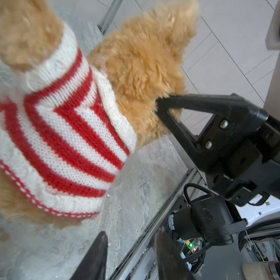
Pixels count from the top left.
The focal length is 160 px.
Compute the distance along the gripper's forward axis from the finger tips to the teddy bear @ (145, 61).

0.080 metres

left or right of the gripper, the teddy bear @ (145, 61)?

right

